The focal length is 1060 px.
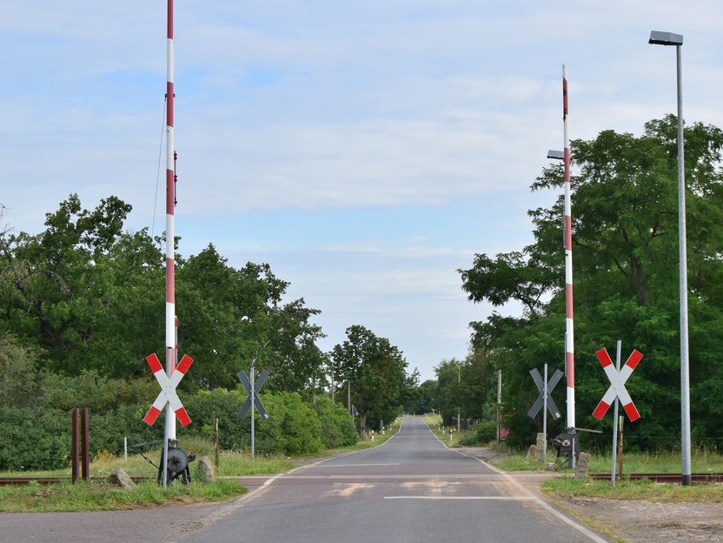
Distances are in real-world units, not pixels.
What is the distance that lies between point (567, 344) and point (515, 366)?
781 inches

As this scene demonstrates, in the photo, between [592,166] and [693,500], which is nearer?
[693,500]

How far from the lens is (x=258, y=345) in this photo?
202 ft

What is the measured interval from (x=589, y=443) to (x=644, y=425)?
310 centimetres

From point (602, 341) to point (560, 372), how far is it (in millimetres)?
11338

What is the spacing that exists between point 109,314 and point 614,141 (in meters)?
28.6

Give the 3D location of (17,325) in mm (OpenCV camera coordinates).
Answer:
(-18603, 2933, 58744)

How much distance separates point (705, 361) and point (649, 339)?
281cm

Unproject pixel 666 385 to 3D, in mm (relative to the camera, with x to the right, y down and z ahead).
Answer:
(12709, 4726, 43659)

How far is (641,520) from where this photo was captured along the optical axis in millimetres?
15963

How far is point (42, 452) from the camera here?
136 feet

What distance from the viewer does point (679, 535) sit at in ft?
45.9

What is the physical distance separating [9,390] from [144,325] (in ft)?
37.5

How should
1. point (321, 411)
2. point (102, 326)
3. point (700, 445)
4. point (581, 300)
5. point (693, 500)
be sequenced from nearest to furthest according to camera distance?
point (693, 500) → point (700, 445) → point (581, 300) → point (102, 326) → point (321, 411)

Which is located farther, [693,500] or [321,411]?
[321,411]

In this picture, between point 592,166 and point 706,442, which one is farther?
point 592,166

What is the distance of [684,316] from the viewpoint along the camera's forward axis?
21319 mm

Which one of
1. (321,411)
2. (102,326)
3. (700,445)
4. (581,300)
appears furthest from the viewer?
(321,411)

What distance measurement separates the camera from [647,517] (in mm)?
16391

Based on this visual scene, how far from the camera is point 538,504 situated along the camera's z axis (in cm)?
1894

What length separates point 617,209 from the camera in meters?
45.2

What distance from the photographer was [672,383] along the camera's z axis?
4358cm

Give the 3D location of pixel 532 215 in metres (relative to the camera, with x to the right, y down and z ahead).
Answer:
(8.70, -2.86, 53.68)
